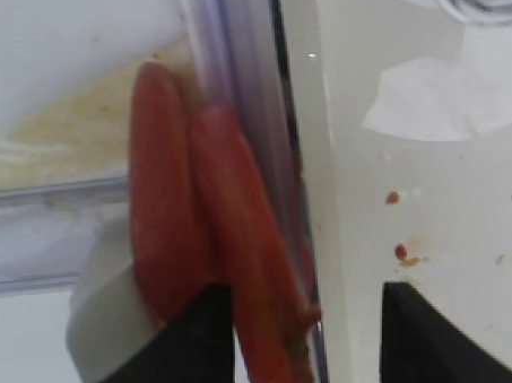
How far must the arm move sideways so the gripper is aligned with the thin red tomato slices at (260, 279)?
1.0 centimeters left
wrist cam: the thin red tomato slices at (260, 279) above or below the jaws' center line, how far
1.5 centimeters up
